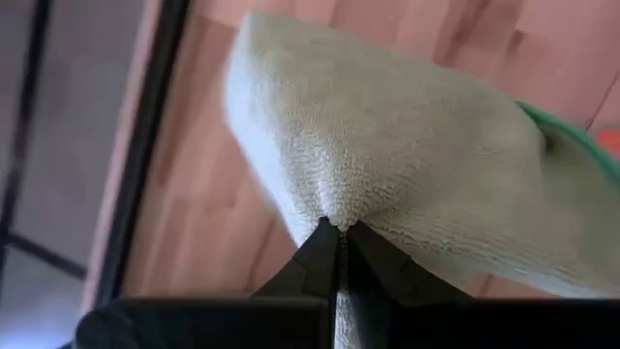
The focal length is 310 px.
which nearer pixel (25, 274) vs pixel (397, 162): Pixel (397, 162).
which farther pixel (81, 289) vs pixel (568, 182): Pixel (81, 289).
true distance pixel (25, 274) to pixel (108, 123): 825 millimetres.
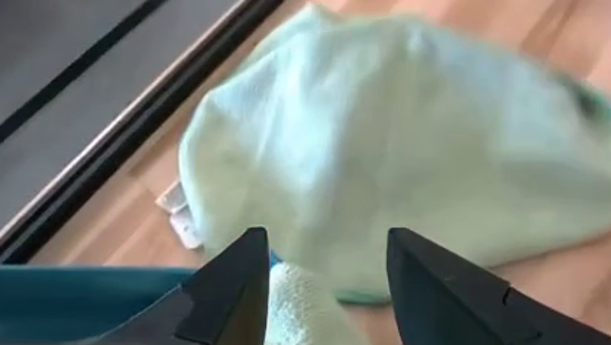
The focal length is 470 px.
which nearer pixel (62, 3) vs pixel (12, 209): Pixel (12, 209).
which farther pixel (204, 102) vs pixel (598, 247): Pixel (204, 102).
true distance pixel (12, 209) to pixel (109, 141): 1180 millimetres.
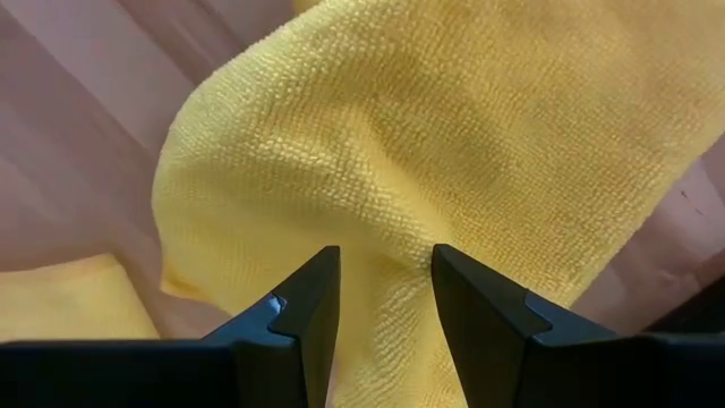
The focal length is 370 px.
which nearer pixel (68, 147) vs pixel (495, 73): Pixel (495, 73).
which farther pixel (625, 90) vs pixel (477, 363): Pixel (625, 90).
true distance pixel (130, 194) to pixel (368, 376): 120 millimetres.
